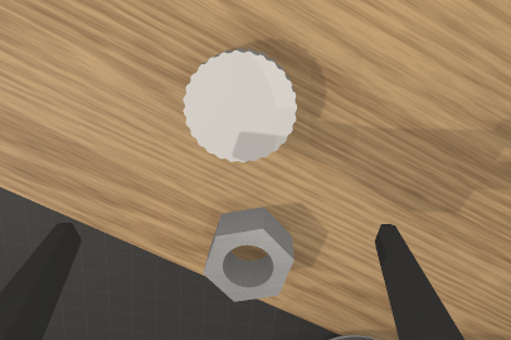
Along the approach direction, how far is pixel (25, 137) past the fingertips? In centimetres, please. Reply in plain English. The approach-axis offset between the TCP and pixel (25, 137) is 6.6 cm.
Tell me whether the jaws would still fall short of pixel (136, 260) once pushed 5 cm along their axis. No
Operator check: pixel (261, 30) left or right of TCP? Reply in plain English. From the hand's current position, pixel (261, 30) is to the right.
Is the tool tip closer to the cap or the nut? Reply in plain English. Of the cap and the nut, the manipulator's fingertips sit nearer to the cap.
